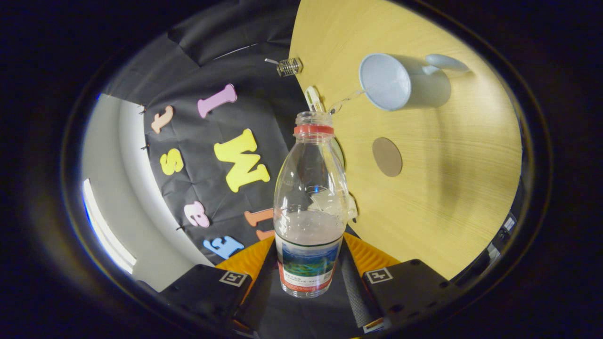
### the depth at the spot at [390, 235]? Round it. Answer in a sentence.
From where the picture was taken, the spot at [390, 235] is about 42 centimetres away.

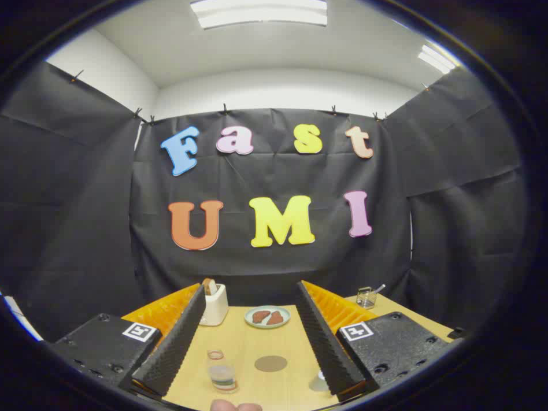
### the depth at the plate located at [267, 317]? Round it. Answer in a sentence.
From where the picture was taken, the plate located at [267, 317] is about 67 centimetres away.

